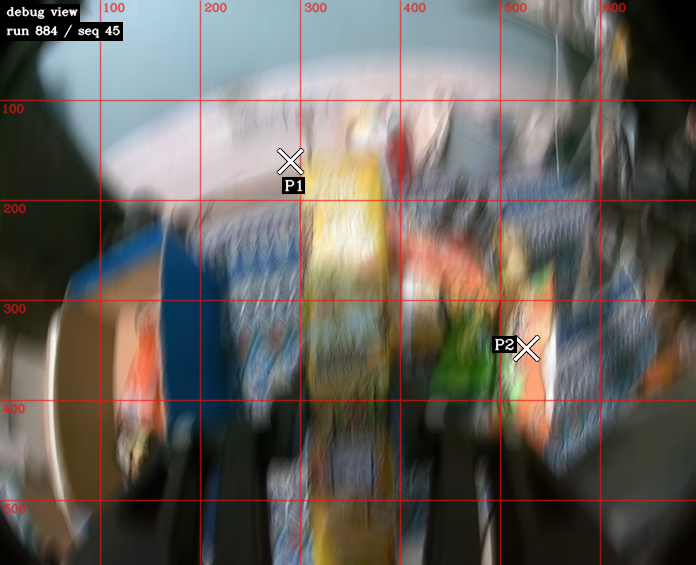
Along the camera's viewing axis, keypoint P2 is 18.1 cm out.
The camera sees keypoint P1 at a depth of 82.6 cm.
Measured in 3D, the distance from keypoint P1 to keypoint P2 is 88.4 cm.
